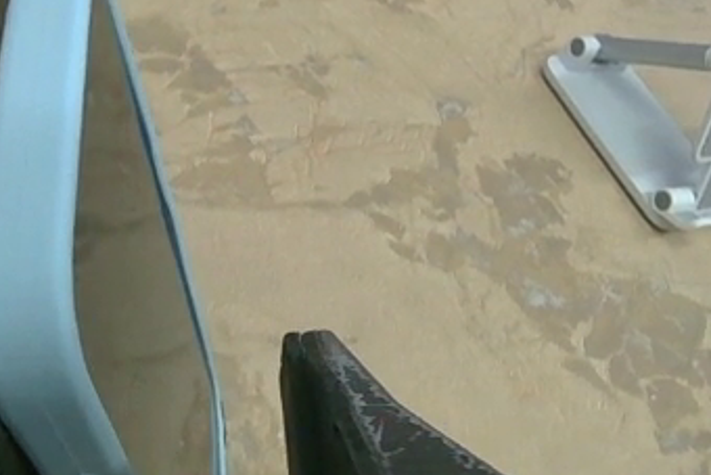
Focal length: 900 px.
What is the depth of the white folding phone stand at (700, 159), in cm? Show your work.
Real size ≈ 8.8 cm
Edge pixels: (685, 42), (709, 226)
Size in pixels = √((709 - 685)² + (226 - 42)²) = 186 px
Distance = focal length × real size / size in pixels = 900 × 8.8 / 186 = 42.6 cm
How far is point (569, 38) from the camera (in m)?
0.504
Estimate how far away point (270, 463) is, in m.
0.268
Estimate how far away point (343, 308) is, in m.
0.317
